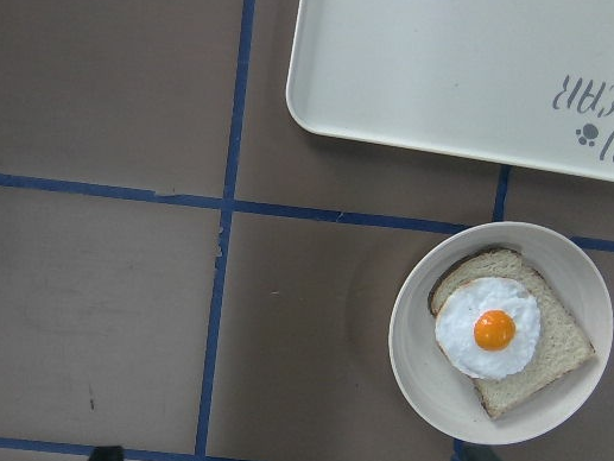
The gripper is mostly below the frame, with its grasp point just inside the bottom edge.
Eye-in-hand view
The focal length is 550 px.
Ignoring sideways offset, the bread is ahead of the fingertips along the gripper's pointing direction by 12.7 inches.
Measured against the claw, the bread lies right.
